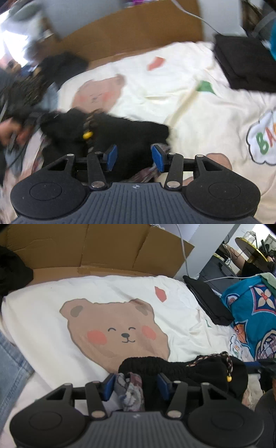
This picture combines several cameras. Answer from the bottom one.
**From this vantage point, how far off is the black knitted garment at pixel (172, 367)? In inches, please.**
Approximately 7 inches.

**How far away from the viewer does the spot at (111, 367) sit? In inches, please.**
Approximately 8 inches.

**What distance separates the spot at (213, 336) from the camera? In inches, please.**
Approximately 16 inches.

